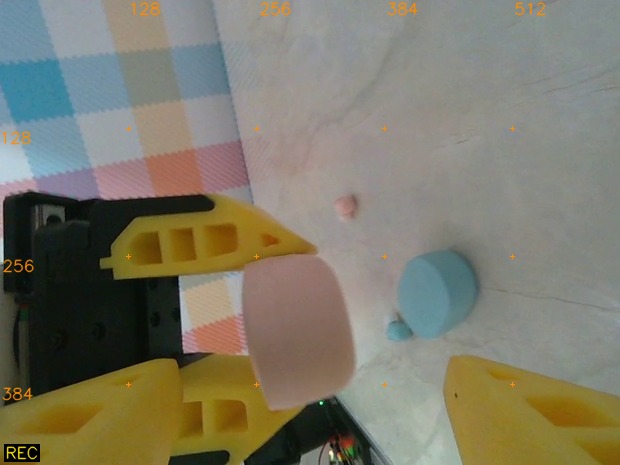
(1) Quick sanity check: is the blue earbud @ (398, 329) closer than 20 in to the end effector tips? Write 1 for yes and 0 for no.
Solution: 1
